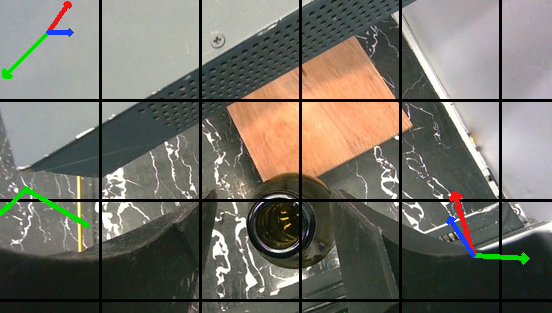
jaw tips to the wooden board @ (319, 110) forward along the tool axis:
23.4 cm
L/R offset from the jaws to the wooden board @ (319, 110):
7.4 cm to the right
